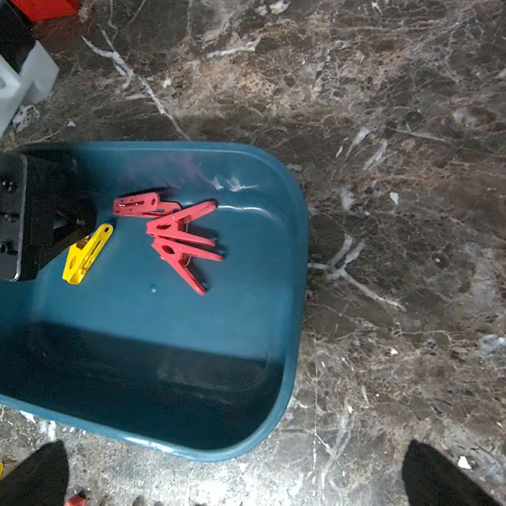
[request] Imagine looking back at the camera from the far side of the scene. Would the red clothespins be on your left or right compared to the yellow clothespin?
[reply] left
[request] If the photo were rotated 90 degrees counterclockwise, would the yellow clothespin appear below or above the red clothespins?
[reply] below
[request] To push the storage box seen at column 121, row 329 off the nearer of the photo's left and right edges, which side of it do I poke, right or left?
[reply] right
